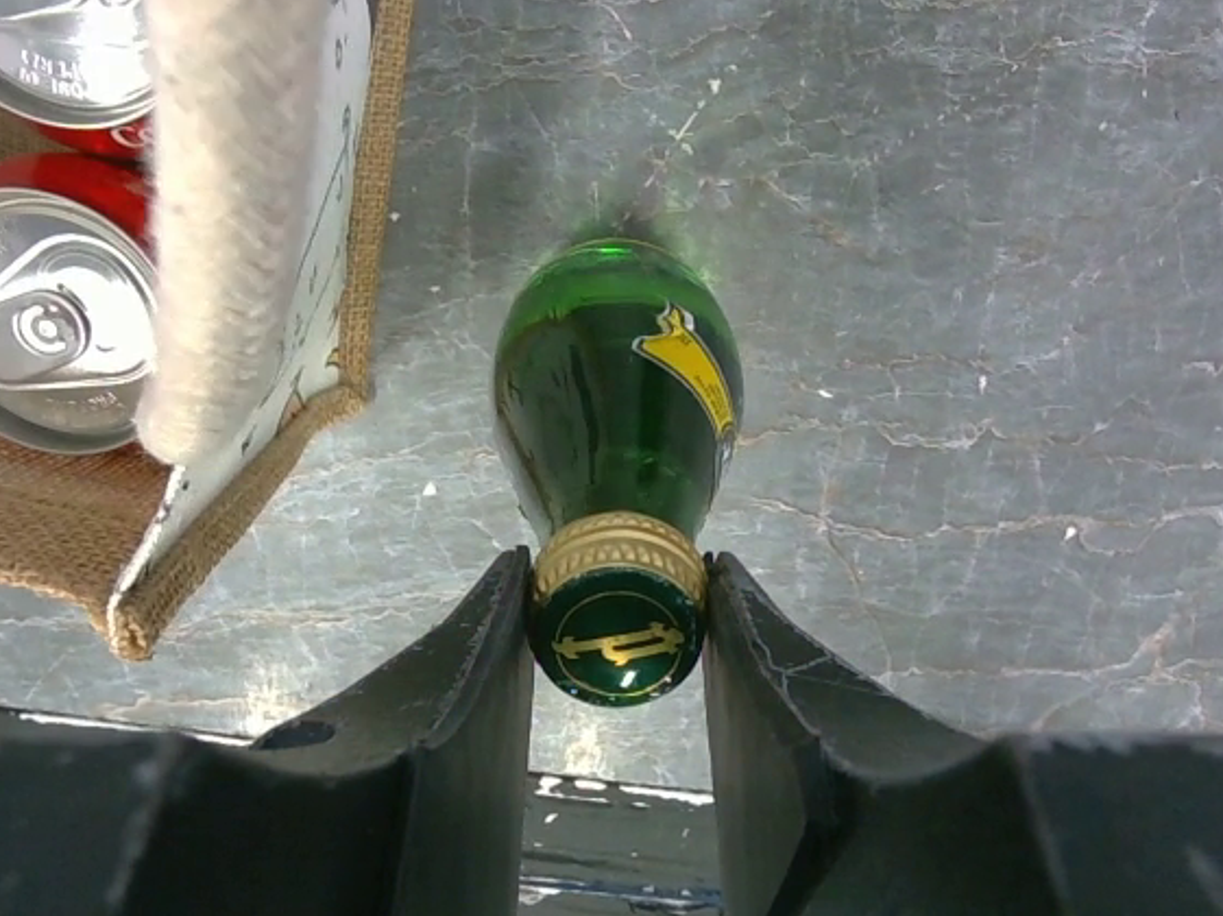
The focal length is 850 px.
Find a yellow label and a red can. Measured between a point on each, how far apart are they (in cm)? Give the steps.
Yellow label: at (679, 347), depth ~ 18.2 cm
Red can: at (44, 267), depth ~ 16.0 cm
Gap in the image plane ~ 12.2 cm
Depth gap = 18.2 - 16.0 = 2.2 cm
Distance = sqrt(gap in the image plane**2 + depth gap**2) = sqrt(12.2**2 + 2.2**2) = 12.4 cm
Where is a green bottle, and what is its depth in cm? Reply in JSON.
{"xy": [620, 380], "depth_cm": 17.1}
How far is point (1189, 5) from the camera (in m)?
0.269
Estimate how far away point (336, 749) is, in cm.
7.0
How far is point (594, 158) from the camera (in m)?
0.273
